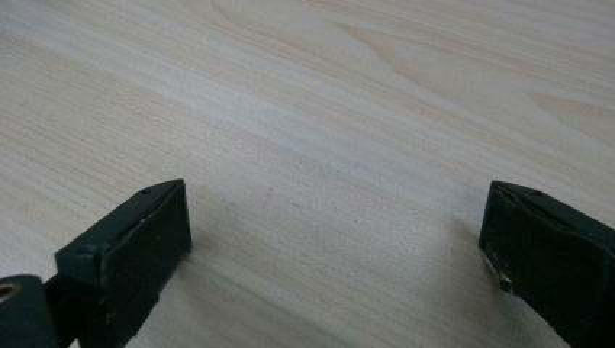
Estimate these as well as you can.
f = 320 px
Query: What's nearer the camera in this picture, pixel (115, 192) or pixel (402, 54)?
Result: pixel (115, 192)
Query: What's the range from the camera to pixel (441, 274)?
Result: about 9.7 centimetres
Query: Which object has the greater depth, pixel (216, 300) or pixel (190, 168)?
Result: pixel (190, 168)
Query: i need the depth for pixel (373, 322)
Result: about 9.1 centimetres
